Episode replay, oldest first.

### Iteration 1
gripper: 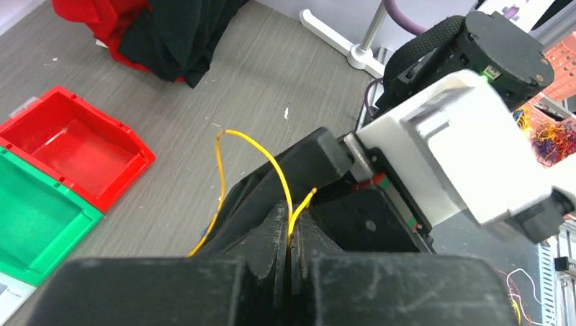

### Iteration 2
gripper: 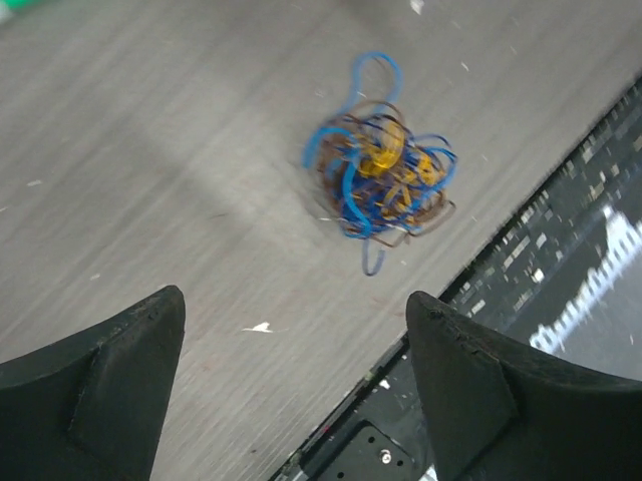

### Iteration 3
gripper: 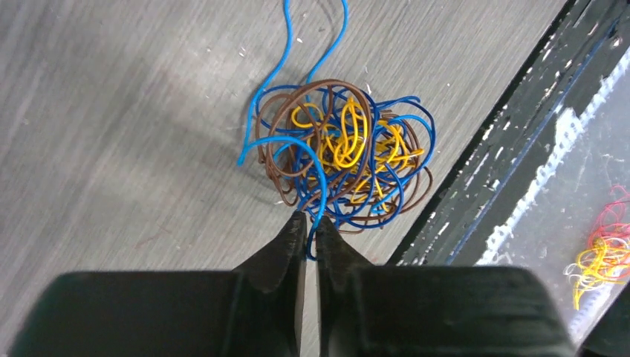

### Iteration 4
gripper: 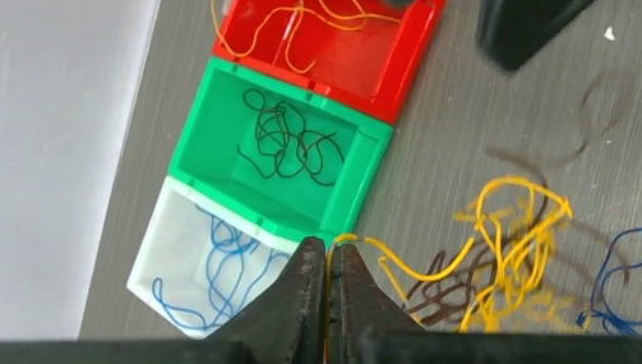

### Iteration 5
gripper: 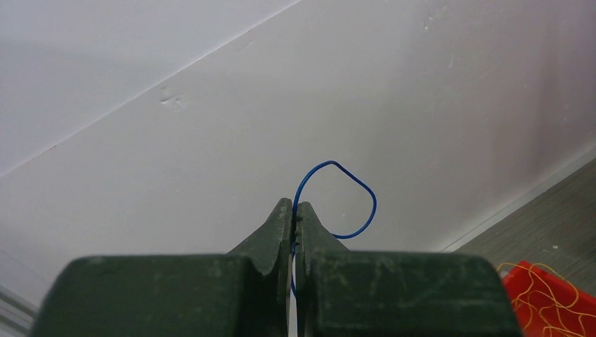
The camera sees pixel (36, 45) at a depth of 34.5 centimetres.
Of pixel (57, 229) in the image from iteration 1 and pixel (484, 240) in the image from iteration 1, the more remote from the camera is pixel (484, 240) in the image from iteration 1.
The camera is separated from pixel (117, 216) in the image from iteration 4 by 68.2 centimetres.
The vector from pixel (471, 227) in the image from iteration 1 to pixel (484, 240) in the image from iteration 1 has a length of 3.8 centimetres.
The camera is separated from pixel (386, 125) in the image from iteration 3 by 16.8 centimetres.
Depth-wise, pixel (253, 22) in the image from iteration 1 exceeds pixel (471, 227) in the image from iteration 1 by 11.7 centimetres.
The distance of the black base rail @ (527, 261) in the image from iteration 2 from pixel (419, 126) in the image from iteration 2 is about 16.8 centimetres.
